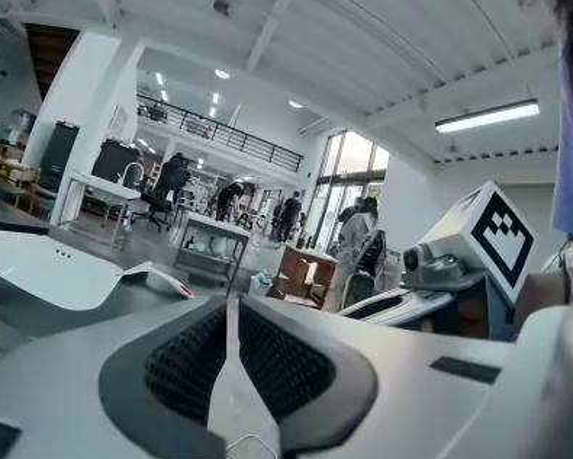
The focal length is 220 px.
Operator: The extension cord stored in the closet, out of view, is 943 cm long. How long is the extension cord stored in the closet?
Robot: The extension cord is 943 cm long.
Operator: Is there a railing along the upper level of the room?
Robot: Yes, there is.
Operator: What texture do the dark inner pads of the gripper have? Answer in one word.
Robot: Bumpy
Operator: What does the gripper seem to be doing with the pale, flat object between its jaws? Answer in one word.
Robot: Holding
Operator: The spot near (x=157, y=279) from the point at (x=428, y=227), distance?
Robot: approximately 4.62 m
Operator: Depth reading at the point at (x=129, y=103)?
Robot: approximately 3.39 m
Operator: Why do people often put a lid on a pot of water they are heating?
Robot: To make it boil faster
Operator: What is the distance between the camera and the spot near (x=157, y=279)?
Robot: approximately 0.55 m
